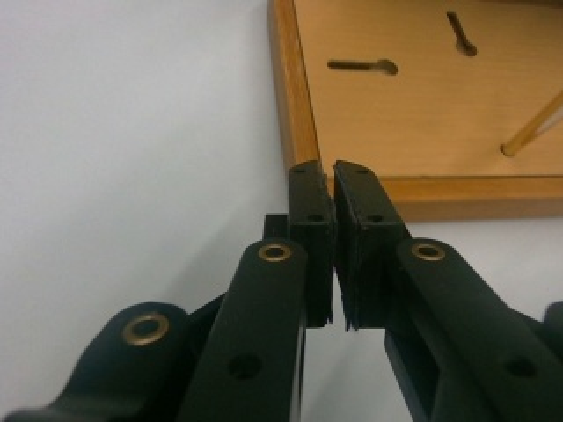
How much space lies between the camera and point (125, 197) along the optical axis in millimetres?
137

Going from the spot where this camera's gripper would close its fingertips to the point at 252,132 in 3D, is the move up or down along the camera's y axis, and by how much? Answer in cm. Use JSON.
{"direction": "up", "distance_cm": 2.8}

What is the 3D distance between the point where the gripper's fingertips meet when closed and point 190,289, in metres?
0.05

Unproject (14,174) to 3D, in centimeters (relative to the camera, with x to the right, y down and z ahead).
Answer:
(-9.1, -1.2, 13.6)

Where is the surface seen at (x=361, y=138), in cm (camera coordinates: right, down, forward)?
(2.9, -2.6, 13.5)

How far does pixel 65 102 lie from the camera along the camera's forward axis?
15.2 centimetres

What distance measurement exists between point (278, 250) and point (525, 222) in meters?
0.13

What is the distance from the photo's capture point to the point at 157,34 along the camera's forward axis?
0.18 m

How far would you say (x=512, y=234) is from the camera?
0.15 meters

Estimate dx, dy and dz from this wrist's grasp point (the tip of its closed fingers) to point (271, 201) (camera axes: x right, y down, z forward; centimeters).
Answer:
(-1.4, 0.1, 3.7)

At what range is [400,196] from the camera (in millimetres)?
126

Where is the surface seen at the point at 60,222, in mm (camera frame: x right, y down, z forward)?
(-73, 4, 130)

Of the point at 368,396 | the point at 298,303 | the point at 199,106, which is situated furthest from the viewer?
the point at 199,106

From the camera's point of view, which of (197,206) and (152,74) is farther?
(152,74)

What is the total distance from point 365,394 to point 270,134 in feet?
0.34

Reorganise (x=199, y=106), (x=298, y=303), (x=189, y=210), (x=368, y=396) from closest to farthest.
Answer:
(x=298, y=303) < (x=368, y=396) < (x=189, y=210) < (x=199, y=106)

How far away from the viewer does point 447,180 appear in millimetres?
135

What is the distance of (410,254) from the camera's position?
0.239 ft

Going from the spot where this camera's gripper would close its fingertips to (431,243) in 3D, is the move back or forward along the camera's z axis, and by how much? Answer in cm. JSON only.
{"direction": "back", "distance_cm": 3.2}

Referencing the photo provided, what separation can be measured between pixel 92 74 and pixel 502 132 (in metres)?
0.17

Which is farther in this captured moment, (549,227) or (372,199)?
(549,227)

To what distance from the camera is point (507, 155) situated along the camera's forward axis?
0.488 feet

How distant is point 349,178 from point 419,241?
0.091 feet

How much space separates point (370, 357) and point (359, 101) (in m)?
0.09

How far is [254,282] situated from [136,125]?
0.11 m

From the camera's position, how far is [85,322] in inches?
4.60
